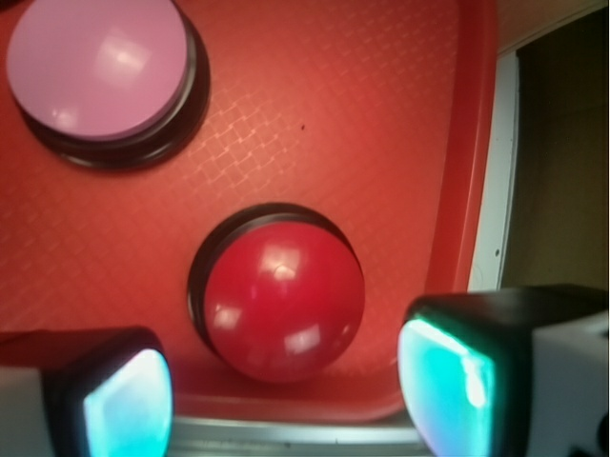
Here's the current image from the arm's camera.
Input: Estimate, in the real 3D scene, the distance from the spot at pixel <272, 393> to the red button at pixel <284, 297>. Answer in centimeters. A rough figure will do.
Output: About 6 cm apart.
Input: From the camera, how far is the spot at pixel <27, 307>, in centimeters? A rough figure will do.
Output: About 14 cm.
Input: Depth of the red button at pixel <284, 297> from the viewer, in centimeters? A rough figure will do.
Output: 13 cm from the camera.
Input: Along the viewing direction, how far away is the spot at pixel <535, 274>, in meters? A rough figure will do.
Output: Looks like 0.19 m.
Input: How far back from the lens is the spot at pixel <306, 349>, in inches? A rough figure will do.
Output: 5 in, roughly.
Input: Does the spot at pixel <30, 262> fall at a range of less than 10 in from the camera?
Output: Yes.
